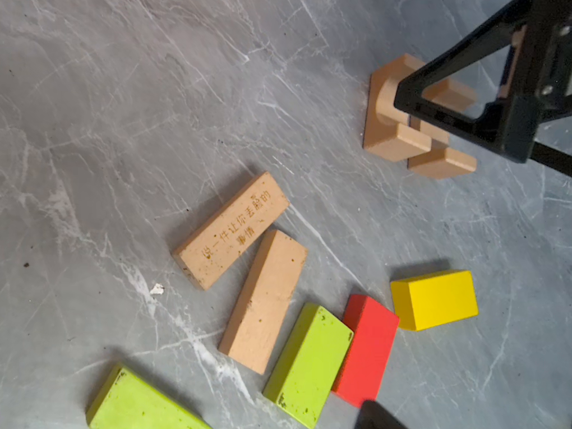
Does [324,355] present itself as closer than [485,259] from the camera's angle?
Yes

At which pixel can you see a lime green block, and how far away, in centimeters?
[308, 366], 23.6 centimeters

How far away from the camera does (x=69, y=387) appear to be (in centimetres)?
17.1

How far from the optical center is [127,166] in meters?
0.200

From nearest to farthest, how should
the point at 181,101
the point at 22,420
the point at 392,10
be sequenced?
1. the point at 22,420
2. the point at 181,101
3. the point at 392,10

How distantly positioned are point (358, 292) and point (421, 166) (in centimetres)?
10.1

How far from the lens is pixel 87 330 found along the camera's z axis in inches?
7.02

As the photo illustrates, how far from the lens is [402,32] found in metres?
0.341

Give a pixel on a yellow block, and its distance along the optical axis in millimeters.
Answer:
(434,300), 299 millimeters

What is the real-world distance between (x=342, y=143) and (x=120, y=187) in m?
0.163

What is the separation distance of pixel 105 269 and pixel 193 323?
59 millimetres

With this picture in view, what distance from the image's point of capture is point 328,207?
0.278m

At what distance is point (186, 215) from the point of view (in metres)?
0.218

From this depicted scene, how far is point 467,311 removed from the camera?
315mm

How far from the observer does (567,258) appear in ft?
1.371

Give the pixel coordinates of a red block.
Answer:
[367, 349]

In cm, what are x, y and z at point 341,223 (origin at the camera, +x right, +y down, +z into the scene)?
(3.4, 0.6, 28.3)

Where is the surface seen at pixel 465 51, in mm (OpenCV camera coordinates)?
(82, -75, 217)

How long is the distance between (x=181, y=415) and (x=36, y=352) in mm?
80

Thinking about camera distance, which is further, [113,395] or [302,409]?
[302,409]
